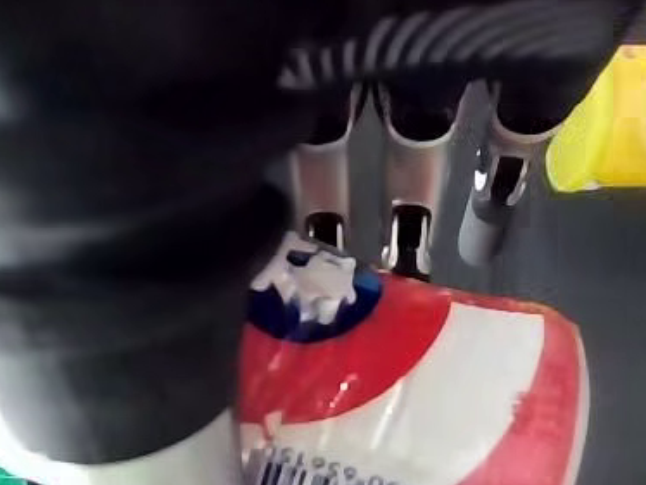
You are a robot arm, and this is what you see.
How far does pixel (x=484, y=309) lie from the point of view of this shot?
3.9 in
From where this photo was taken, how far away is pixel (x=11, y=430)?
2.4 in
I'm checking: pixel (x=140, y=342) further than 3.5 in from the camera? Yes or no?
no
